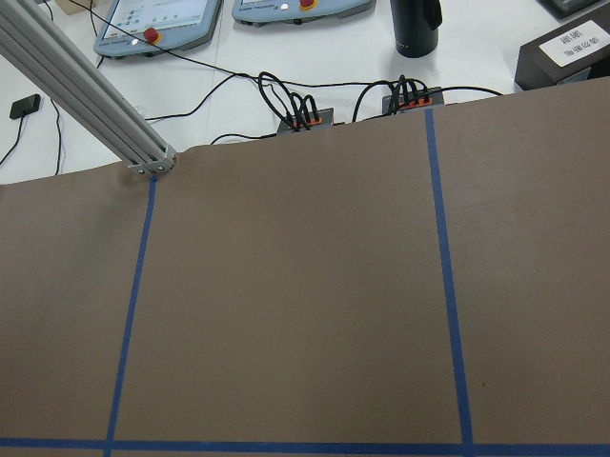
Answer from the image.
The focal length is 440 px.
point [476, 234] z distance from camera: 48.9 centimetres
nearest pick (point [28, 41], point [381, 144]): Point [28, 41]
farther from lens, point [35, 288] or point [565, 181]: Point [35, 288]
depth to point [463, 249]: 48.6 centimetres
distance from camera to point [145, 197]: 65.1 centimetres
